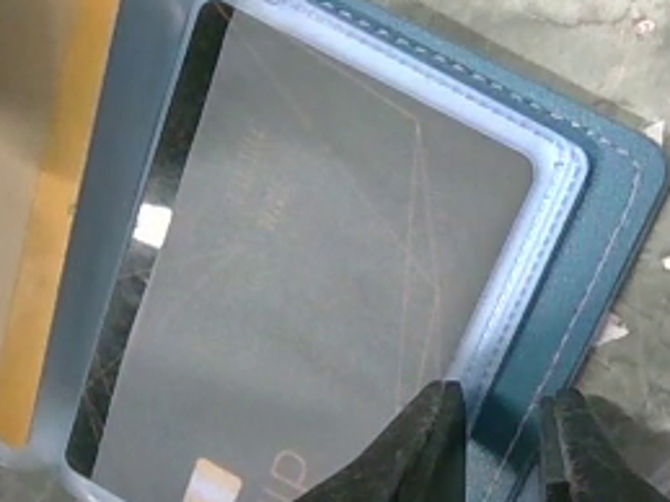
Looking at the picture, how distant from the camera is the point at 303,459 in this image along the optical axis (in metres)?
0.17

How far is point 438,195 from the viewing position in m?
0.15

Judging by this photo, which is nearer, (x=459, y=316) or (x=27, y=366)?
(x=459, y=316)

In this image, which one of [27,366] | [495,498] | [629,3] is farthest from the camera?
[27,366]

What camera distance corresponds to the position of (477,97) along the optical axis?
0.461 ft

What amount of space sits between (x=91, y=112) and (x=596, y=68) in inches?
3.08

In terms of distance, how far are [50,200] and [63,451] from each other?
0.04m

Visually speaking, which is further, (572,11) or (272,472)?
(272,472)

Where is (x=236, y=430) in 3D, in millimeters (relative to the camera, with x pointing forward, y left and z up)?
(170, 15, -29)

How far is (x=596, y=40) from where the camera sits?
0.443ft

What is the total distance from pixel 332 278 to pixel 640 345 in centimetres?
4.7

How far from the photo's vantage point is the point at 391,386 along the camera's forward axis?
15.6 centimetres

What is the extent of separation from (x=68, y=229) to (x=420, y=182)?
0.201ft

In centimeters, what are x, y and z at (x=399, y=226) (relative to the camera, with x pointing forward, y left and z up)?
(14.9, -1.0, 0.4)

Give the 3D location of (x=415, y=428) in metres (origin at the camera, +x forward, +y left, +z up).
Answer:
(0.126, -0.010, -0.022)

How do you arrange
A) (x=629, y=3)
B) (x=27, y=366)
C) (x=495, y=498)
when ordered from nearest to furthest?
(x=629, y=3) < (x=495, y=498) < (x=27, y=366)

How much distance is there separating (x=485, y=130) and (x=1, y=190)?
0.08 metres

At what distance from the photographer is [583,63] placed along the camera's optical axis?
13.7 cm

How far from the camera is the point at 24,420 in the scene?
0.620 feet

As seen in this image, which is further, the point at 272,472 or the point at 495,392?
the point at 272,472

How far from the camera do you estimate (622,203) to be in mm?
135

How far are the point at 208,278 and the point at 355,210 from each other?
0.094ft

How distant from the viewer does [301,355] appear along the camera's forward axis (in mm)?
162
